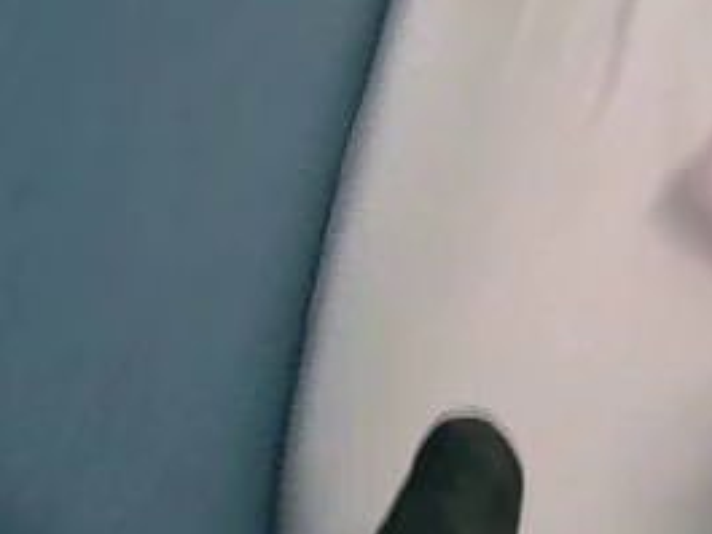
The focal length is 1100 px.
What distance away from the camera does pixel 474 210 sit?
1.430 ft

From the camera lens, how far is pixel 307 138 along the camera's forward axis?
19.03 inches

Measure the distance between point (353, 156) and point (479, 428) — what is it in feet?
1.21

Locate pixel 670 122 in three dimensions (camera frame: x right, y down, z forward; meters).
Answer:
(0.125, -0.058, 0.434)

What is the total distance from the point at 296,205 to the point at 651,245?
15.1 centimetres

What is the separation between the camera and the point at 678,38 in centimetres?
46.3

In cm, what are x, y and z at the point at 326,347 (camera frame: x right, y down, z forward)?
(-1.0, 3.0, 41.8)

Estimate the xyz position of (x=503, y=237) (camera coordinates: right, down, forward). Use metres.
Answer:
(0.057, -0.011, 0.423)

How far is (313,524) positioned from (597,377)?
10.9 centimetres

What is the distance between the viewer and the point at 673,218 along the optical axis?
40.5cm

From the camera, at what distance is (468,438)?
0.351ft

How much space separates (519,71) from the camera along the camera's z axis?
476 mm

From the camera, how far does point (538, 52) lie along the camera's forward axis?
1.577 ft

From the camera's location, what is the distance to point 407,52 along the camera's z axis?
50.3 centimetres

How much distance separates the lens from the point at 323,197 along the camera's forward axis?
0.48 m
